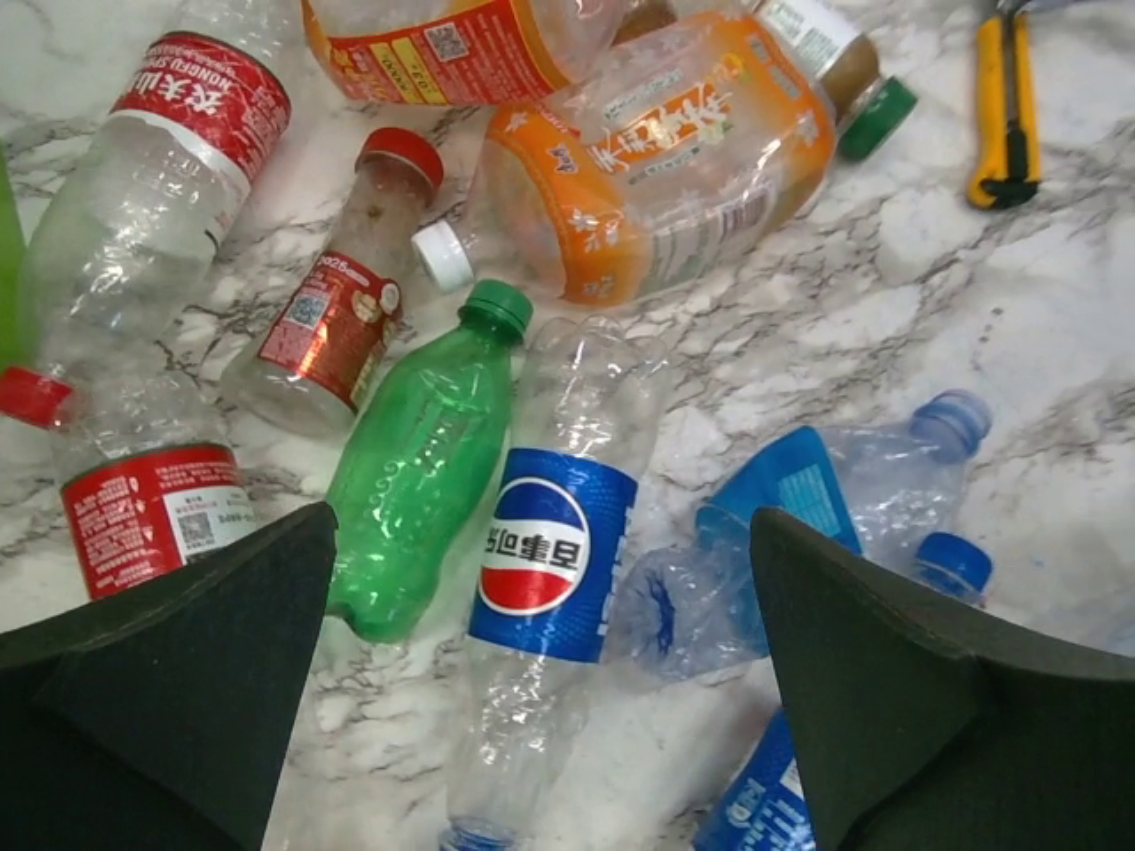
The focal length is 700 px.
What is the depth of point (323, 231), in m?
0.35
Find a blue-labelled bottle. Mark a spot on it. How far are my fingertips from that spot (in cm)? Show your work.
Where the fingertips would meet: at (541, 522), depth ≈ 14.9 cm
Blue-labelled bottle: at (876, 488), depth ≈ 34.1 cm
Ahead = object depth - fingertip depth = 34.1 - 14.9 = 19.2 cm
Right of the fingertips ≈ 15.6 cm
Down from the fingertips ≈ 0.8 cm
Distance = √(ahead² + right² + down²) = √(19.2² + 15.6² + 0.8²) = 24.8 cm
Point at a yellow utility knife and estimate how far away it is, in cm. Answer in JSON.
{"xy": [1006, 178], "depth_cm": 37.6}
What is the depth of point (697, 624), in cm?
26.8
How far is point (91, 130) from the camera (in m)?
0.35
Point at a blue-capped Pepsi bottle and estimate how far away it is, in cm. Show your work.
Location: (593, 389)
Opposite edges: (482, 573), (609, 604)
Apparent size = √((609 - 482)² + (604 - 573)²) = 131 px
True size ≈ 5.2 cm
Depth = focal length × true size / apparent size = 700 × 5.2 / 131 = 27.8 cm
